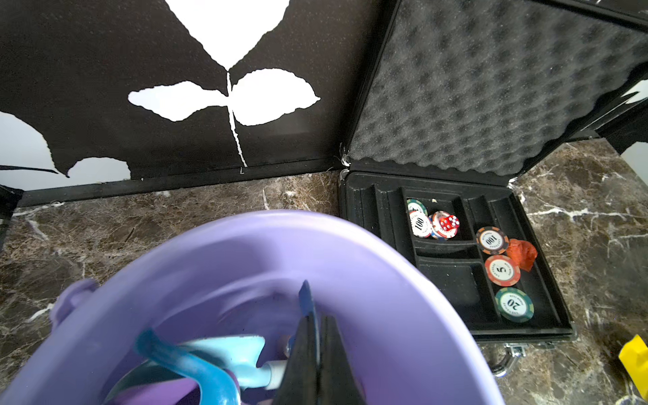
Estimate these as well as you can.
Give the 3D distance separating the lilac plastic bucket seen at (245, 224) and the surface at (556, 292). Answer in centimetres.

My estimate is 42.0 cm.

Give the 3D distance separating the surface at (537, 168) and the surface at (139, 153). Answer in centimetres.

My estimate is 69.8 cm.

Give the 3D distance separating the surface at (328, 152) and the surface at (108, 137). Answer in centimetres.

My estimate is 28.3 cm.

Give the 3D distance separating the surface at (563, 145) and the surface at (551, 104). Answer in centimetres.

My estimate is 36.1 cm.

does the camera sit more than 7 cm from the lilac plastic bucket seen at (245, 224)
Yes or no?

Yes.

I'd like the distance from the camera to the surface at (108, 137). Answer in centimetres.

25.7 cm or so.

